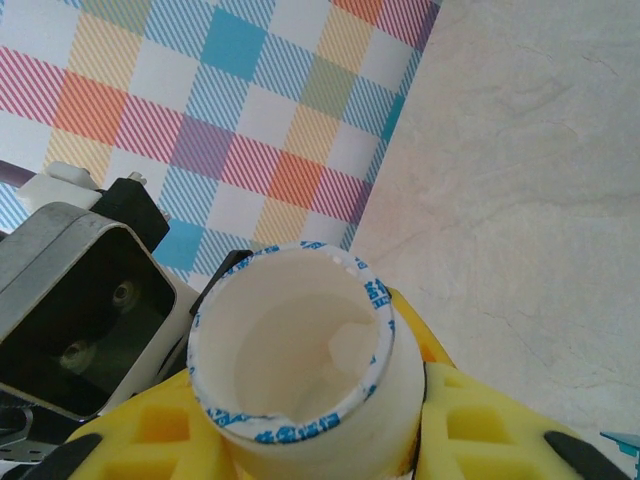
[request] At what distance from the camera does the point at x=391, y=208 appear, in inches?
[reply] 24.4 inches.
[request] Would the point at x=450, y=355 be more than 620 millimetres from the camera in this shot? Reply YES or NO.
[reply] NO.
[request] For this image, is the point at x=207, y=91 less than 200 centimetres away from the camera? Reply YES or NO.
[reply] YES.
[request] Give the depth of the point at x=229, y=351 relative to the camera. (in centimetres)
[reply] 7.2 centimetres.
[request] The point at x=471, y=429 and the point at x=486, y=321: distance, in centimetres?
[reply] 36.5 centimetres.
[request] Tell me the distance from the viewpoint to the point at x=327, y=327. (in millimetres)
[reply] 83 millimetres.
